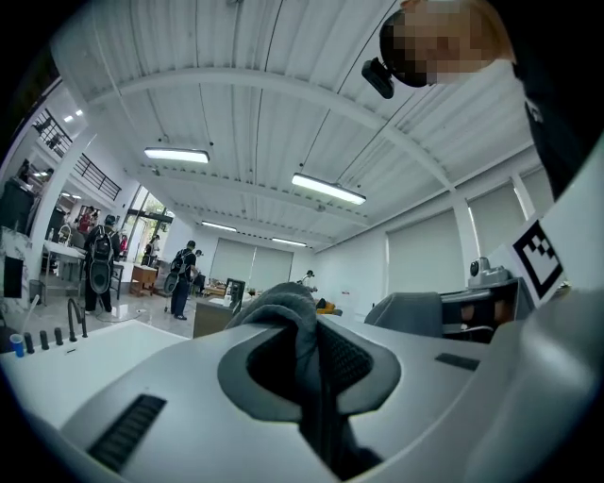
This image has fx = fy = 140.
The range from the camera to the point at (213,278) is 4.0m.
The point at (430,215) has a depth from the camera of 2.1m.
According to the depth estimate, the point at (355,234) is 3.8m from the camera.
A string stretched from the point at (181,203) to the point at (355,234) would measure 5.3m.
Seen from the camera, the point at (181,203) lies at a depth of 3.5m.
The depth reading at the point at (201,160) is 1.6m.
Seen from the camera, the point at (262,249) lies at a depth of 4.5m.
